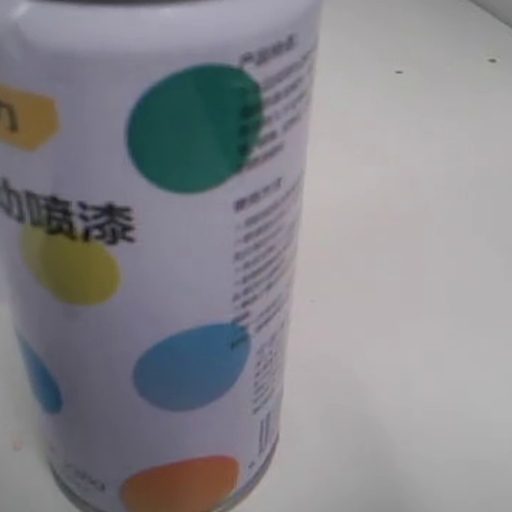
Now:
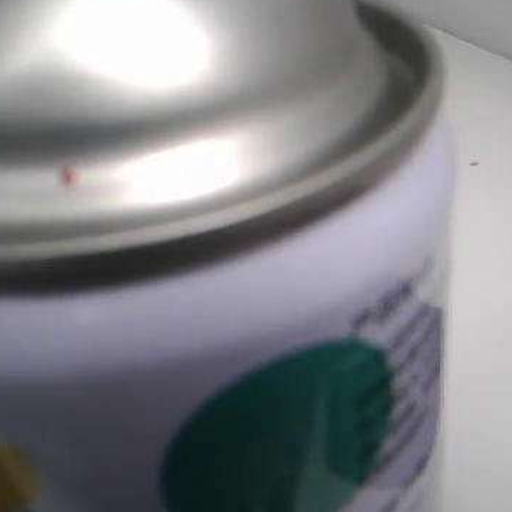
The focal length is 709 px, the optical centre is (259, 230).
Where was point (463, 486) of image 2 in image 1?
[334, 302]
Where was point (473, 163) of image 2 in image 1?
[398, 72]
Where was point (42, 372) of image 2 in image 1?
[71, 49]
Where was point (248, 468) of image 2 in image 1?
[174, 135]
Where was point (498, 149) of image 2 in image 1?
[422, 63]
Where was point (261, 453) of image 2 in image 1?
[182, 127]
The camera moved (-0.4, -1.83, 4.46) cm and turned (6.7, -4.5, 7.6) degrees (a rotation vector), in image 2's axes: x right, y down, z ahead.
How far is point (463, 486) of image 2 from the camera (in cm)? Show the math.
In image 1: (334, 302)
Lens distortion: small
Corrected for the turn = (334, 302) rotated by (-6.7, 4.5, -7.6) degrees = (407, 374)
Disparity in y = 374 - 486 = -112 px
Pixels from centre = 374 - 230 = 144 px
Depth = (focal length * move down - pixels from centre * move ahead) / disparity = (709 * (-1.83) - 144 * 4.46) / (-112) = (-1297.47 - 642.24) / (-112) = -1939.71 / (-112) = 17.3 cm
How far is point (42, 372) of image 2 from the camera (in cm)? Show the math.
In image 1: (71, 49)
Lens distortion: small
Corrected for the turn = (71, 49) rotated by (-6.7, 4.5, -7.6) degrees = (117, 159)
Disparity in y = 159 - 372 = -213 px
Pixels from centre = 159 - 230 = -71 px
Depth = (focal length * move down - pixels from centre * move ahead) / disparity = (709 * (-1.83) - (-71) * 4.46) / (-213) = (-1297.47 - (-316.66)) / (-213) = -980.81 / (-213) = 4.6 cm
